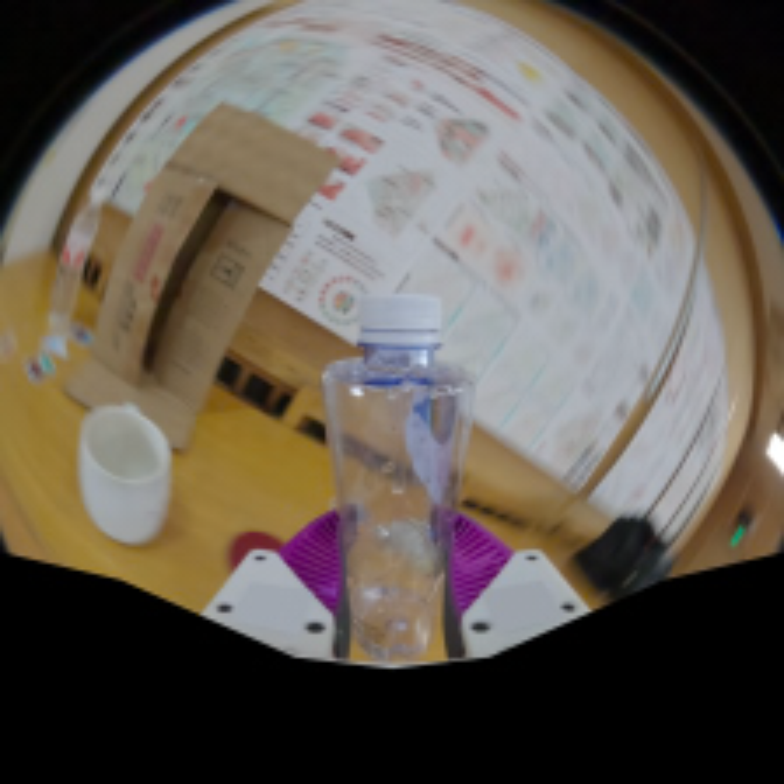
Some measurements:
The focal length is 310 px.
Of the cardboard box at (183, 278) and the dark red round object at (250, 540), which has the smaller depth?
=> the dark red round object
